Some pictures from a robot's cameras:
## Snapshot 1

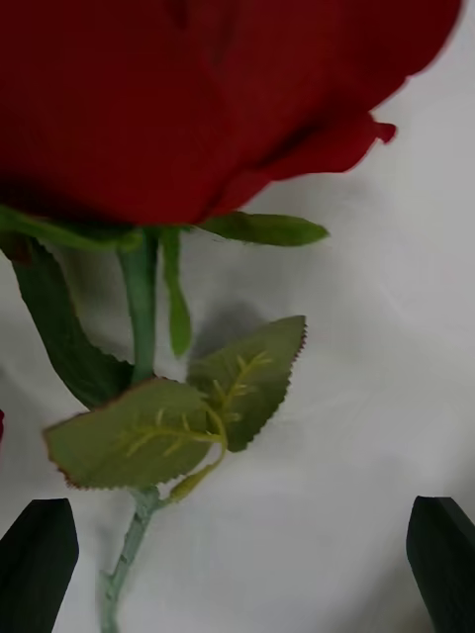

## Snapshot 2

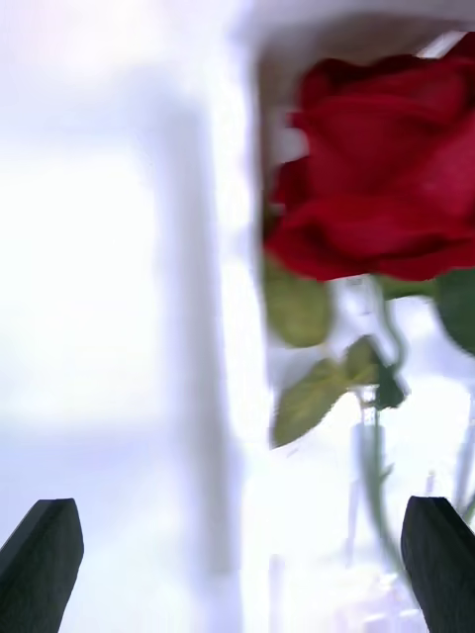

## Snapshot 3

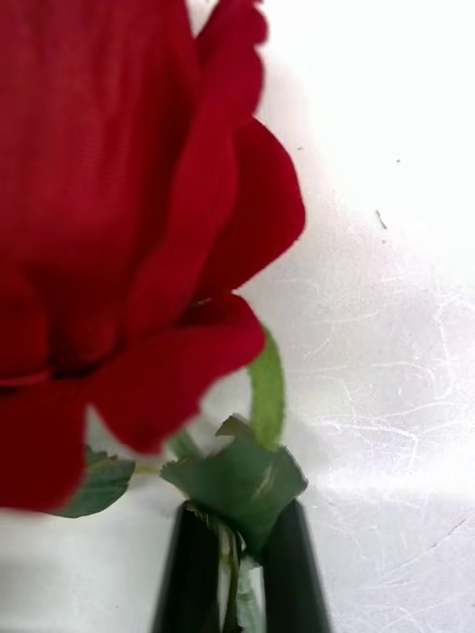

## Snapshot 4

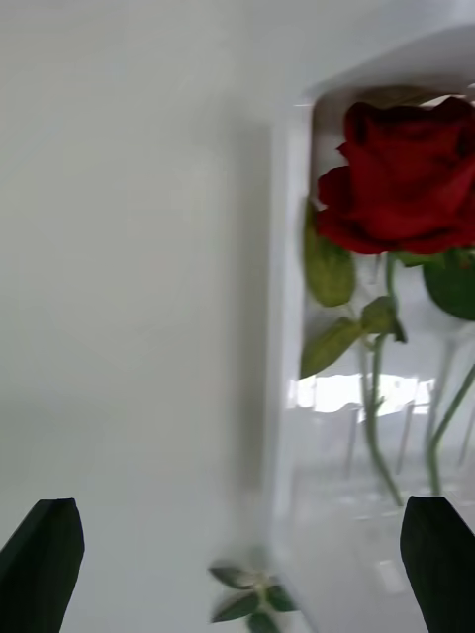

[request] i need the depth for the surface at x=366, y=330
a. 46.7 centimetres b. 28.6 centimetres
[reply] b. 28.6 centimetres
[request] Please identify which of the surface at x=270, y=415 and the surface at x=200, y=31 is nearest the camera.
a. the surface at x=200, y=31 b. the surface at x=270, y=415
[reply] a. the surface at x=200, y=31
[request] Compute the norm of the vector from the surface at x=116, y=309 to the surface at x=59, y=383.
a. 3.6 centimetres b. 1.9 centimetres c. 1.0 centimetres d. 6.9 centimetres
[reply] d. 6.9 centimetres
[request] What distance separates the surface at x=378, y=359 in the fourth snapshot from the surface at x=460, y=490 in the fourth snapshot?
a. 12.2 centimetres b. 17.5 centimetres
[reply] b. 17.5 centimetres
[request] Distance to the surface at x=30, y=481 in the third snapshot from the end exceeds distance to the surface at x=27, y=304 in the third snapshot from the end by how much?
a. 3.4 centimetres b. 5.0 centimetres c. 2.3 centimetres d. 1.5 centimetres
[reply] a. 3.4 centimetres
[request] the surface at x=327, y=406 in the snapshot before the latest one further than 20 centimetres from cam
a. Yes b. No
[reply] b. No
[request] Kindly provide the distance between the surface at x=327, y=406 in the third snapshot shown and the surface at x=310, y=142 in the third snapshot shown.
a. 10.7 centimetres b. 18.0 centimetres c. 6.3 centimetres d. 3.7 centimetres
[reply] c. 6.3 centimetres
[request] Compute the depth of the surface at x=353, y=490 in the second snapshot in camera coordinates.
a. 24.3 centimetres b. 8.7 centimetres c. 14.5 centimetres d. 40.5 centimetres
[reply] a. 24.3 centimetres
